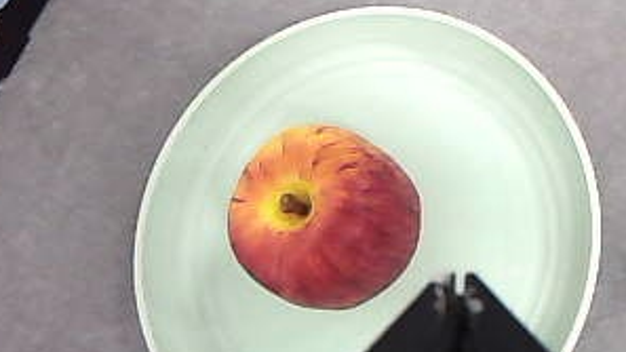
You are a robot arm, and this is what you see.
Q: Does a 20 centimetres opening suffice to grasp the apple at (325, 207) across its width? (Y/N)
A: Y
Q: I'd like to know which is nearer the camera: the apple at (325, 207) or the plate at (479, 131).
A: the apple
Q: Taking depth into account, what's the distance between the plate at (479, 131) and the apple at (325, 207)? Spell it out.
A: nine centimetres
